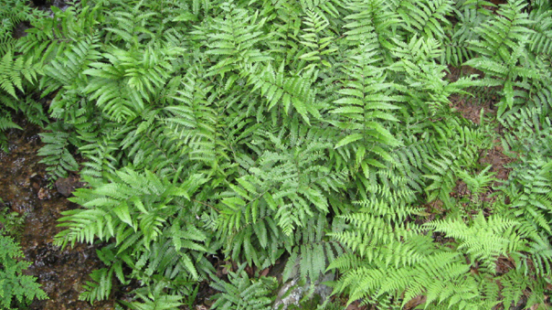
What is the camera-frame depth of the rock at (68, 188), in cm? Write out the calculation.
Edges: (55, 184), (83, 184)
Actual span across the line of sight ≈ 27.5 cm
Span in pixels = 83 − 55 = 28 px
Focal length ≈ 460 px
Distance from the camera = focal length × actual span / span in pixels = 460 × 27.5 / 28 = 451.8 cm
